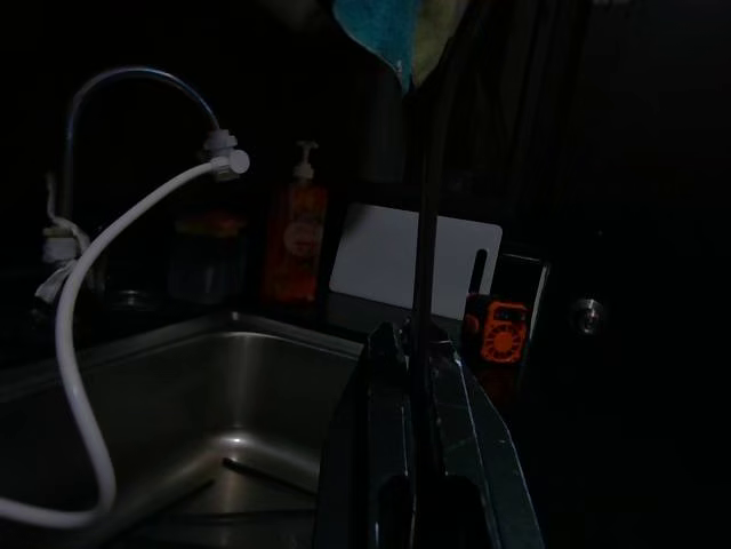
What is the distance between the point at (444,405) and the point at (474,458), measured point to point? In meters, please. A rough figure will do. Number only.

0.01

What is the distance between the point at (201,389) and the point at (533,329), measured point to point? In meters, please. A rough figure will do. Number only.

0.45

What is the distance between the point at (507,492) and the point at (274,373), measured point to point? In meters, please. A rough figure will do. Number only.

0.53

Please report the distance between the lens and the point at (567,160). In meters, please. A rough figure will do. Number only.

0.67

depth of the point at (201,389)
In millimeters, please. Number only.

536

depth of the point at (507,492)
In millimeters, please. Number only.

63

